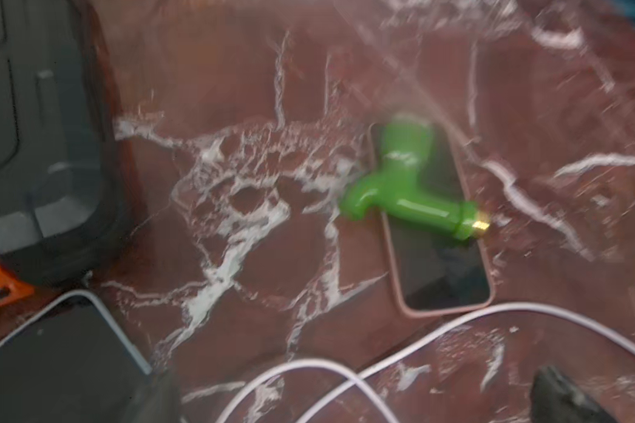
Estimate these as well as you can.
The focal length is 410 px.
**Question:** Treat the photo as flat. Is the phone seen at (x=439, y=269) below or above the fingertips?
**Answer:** above

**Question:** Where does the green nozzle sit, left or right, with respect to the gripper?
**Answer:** right

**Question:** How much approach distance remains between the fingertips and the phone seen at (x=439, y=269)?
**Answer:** about 16.7 cm

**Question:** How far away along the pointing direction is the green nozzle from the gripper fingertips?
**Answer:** about 19.2 cm

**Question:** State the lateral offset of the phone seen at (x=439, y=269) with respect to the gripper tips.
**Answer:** right: 6.4 cm

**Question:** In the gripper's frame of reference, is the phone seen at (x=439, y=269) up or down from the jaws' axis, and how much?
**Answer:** down: 11.6 cm

